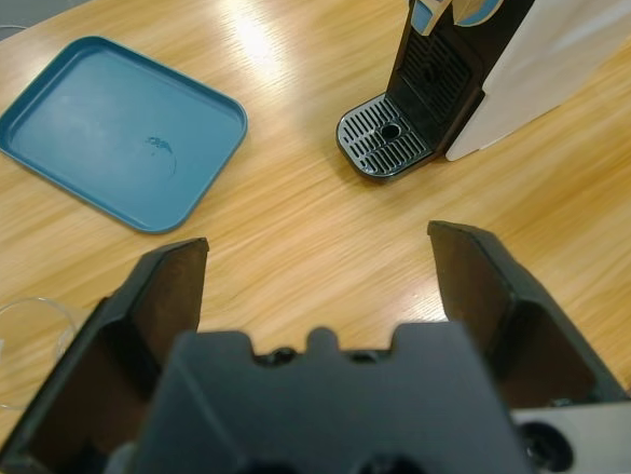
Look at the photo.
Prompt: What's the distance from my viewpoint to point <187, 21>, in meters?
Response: 0.404 meters.

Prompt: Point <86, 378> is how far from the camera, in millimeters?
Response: 63 millimeters.

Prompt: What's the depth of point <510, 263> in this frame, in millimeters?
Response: 84 millimeters.

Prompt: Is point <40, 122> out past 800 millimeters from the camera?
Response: No.

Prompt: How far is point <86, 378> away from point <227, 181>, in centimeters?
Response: 28.8 centimeters.

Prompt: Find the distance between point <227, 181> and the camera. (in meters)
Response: 0.335 meters.

